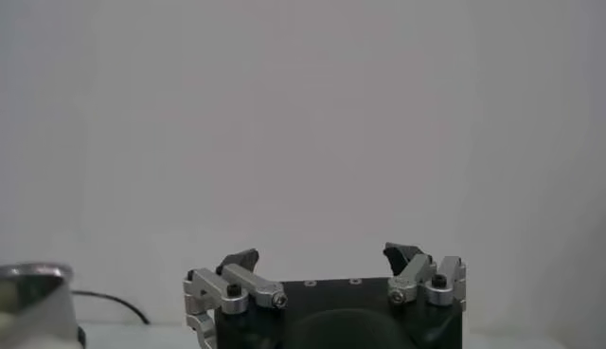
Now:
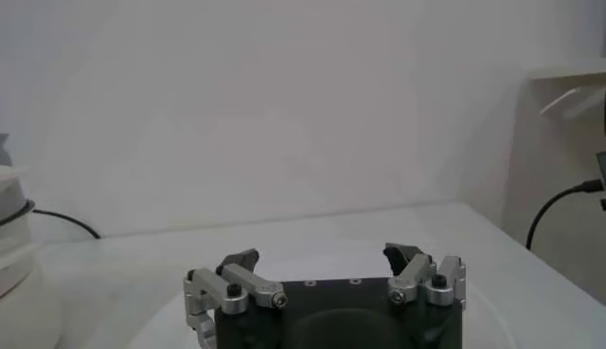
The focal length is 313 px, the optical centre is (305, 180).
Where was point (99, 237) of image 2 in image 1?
[148, 323]
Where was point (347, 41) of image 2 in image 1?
[413, 152]
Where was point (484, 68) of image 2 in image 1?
[579, 187]
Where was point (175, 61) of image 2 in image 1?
[235, 164]
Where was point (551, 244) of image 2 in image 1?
out of view
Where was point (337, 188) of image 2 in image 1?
hidden
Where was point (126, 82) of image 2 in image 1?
[187, 181]
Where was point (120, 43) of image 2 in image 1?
[186, 145]
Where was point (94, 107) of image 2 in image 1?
[156, 202]
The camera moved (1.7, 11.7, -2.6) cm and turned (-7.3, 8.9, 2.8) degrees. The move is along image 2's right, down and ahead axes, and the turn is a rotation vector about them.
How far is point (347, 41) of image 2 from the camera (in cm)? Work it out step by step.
Same point in image 1: (413, 152)
Lens distortion: small
With the camera's turn undone = (413, 152) rotated by (7.3, -8.9, -2.8) degrees = (360, 109)
Parallax in y = 109 - 41 = 68 px
Pixels from centre = 109 - 180 = -71 px
Depth = (focal length · move down - pixels from centre · move ahead) / parallax = (313 · 11.7 - (-71) · (-2.6)) / 68 = (3662.1 - 184.6) / 68 = 3477.5 / 68 = 51.1 cm
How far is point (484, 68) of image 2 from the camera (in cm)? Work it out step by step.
Same point in image 1: (579, 187)
Lens distortion: small
With the camera's turn undone = (579, 187) rotated by (7.3, -8.9, -2.8) degrees = (504, 137)
Parallax in y = 137 - 68 = 69 px
Pixels from centre = 137 - 180 = -43 px
Depth = (focal length · move down - pixels from centre · move ahead) / parallax = (313 · 11.7 - (-43) · (-2.6)) / 69 = (3662.1 - 111.8) / 69 = 3550.3 / 69 = 51.5 cm
